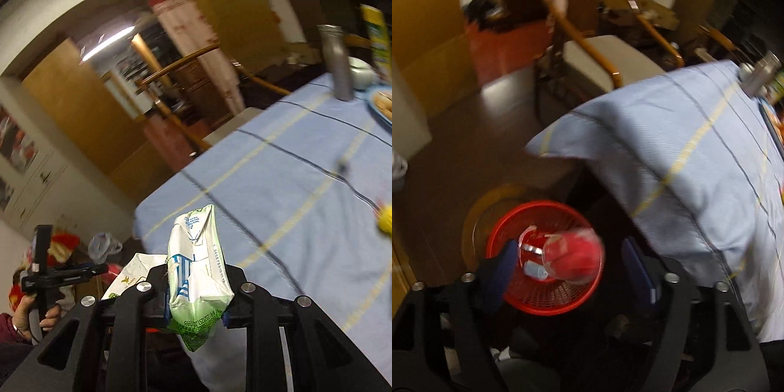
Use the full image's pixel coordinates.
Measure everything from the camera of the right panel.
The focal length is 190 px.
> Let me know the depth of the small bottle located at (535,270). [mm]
about 365 millimeters
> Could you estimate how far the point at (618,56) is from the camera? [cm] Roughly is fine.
about 66 centimeters
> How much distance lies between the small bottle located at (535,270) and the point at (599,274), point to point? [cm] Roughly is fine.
about 14 centimeters
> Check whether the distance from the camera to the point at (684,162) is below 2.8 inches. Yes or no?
no
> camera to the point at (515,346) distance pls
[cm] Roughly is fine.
about 32 centimeters
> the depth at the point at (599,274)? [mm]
about 313 millimeters
